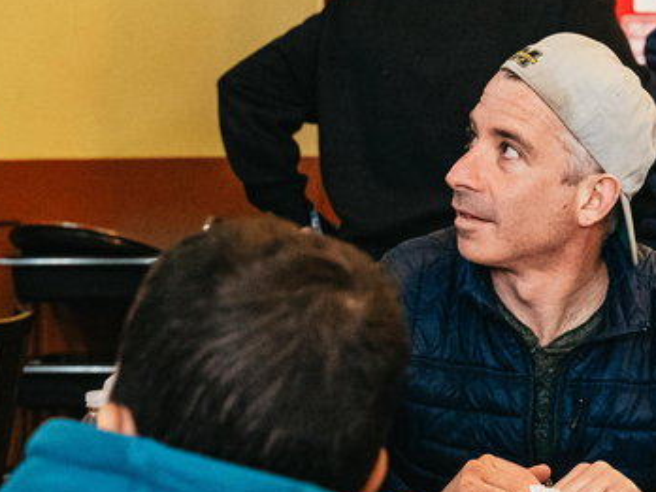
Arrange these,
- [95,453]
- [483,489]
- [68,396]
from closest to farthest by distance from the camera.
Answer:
[95,453], [483,489], [68,396]

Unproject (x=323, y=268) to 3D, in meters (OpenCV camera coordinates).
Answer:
(0.00, 0.01, 0.90)

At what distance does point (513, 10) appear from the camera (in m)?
3.07

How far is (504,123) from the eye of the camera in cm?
212

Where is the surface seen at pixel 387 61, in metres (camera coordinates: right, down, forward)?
(0.13, -0.39, 3.13)

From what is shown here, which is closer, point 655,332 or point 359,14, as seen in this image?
point 655,332

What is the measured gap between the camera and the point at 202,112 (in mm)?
5417

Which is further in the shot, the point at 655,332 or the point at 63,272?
the point at 63,272

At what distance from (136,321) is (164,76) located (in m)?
4.59

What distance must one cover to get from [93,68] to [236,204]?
74 centimetres

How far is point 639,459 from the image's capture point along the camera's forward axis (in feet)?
6.84

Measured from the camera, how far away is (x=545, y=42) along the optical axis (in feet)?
7.15

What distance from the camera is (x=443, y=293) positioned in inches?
85.4

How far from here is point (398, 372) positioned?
92 cm

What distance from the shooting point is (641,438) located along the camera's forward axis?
81.7 inches

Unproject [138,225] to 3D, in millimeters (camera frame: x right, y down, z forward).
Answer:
(-689, -76, 5460)

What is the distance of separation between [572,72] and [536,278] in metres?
0.30

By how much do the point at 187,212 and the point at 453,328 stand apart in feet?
11.0

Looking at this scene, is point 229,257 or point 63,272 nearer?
point 229,257

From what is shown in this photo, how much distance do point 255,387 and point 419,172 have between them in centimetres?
226

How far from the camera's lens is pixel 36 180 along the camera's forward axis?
5.56 metres

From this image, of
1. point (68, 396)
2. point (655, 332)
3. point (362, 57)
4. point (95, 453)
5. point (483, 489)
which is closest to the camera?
point (95, 453)

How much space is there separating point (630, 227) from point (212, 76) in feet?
11.3
